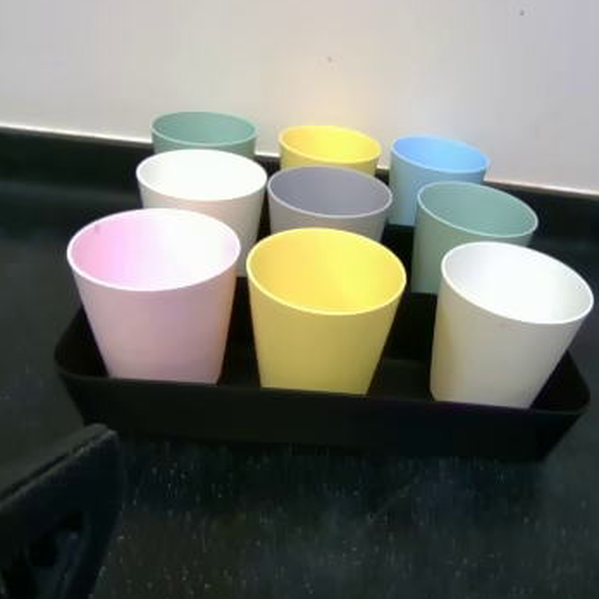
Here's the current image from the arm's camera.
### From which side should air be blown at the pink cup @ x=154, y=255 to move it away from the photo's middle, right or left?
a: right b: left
a

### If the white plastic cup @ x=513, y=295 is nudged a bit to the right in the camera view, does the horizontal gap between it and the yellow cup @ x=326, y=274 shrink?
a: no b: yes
a

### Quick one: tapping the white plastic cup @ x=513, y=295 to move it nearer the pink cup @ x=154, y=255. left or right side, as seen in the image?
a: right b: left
a

